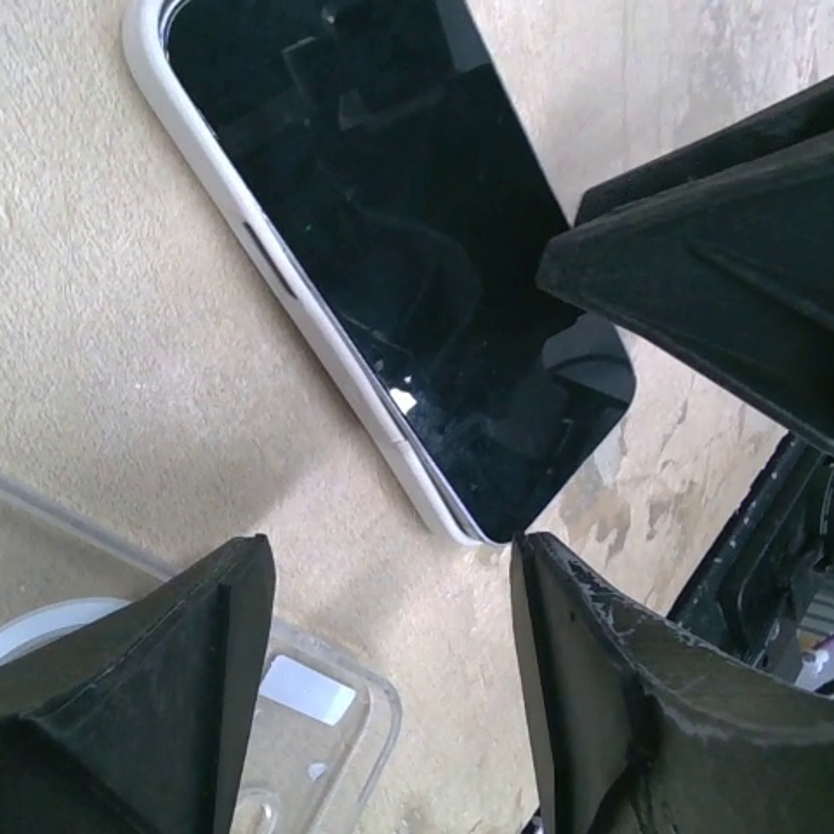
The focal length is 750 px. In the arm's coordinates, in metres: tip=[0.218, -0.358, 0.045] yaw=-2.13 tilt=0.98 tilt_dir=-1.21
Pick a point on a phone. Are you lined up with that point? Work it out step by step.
Phone: pixel (332, 108)
Going straight down, the gripper lands at: (294, 518)
Offset right in the picture: about 0.001 m
Offset up in the picture: about 0.089 m
Picture right, in the arm's axes = (cos(yaw), sin(yaw)) = (cos(-2.13), sin(-2.13)) = (-0.531, -0.848)
Picture up, in the arm's axes = (-sin(yaw), cos(yaw)) = (0.848, -0.531)
Move = offset right * picture right + offset up * picture up = 0.001 * (-0.531, -0.848) + 0.089 * (0.848, -0.531) = (0.075, -0.048) m
New position = tip + move = (0.218, -0.358) + (0.075, -0.048) = (0.293, -0.406) m
Length of the move = sqrt(0.075^2 + (-0.048)^2) = 0.089 m
Lined up (within 0.02 m)? 0.089 >= 0.02, so no
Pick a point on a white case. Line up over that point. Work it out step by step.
White case: pixel (158, 86)
Going straight down, the gripper lands at: (294, 518)
Offset right in the picture: about -0.035 m
Offset up in the picture: about 0.086 m
Picture right, in the arm's axes = (cos(yaw), sin(yaw)) = (cos(-2.13), sin(-2.13)) = (-0.531, -0.848)
Picture up, in the arm's axes = (-sin(yaw), cos(yaw)) = (0.848, -0.531)
Move = offset right * picture right + offset up * picture up = -0.035 * (-0.531, -0.848) + 0.086 * (0.848, -0.531) = (0.092, -0.016) m
New position = tip + move = (0.218, -0.358) + (0.092, -0.016) = (0.310, -0.374) m
Length of the move = sqrt(0.092^2 + (-0.016)^2) = 0.093 m
Lined up to begin with (within 0.02 m)? 0.093 >= 0.02, so no
